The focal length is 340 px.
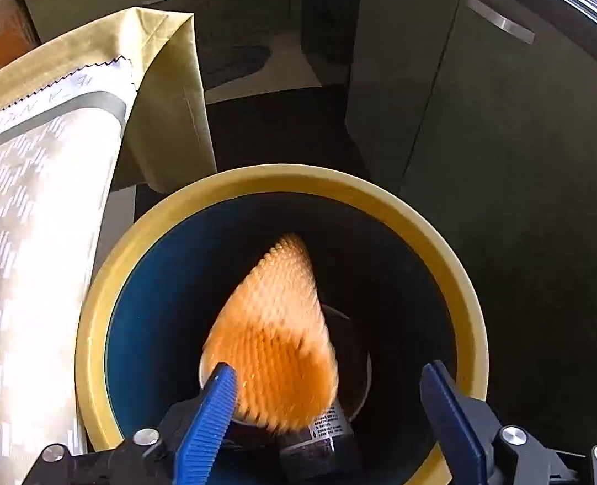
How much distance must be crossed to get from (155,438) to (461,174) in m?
0.571

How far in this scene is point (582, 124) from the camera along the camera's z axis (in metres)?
0.248

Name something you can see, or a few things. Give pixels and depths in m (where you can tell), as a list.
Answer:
- orange mesh [271,340]
- dark cabinets [465,104]: 0.457 m
- bin [117,308]: 0.189 m
- dark can [320,445]: 0.205 m

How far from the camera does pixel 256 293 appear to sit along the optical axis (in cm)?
18.0

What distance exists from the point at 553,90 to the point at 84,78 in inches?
18.70

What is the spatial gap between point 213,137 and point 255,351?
3.859 feet

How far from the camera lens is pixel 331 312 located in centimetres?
31.2

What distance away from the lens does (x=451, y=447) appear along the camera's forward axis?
2.88 inches

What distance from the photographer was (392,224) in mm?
208

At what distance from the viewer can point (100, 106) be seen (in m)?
0.217

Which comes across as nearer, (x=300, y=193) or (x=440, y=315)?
(x=440, y=315)

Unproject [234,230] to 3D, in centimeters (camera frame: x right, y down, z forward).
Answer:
(-4.6, -0.9, 24.2)

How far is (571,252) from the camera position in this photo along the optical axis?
0.305 metres

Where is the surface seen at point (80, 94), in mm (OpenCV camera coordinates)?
(-184, -130, 223)

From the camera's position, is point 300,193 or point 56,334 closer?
point 56,334

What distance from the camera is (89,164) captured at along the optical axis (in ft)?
0.639

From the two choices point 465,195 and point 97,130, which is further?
point 465,195

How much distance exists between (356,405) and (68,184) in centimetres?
29.1
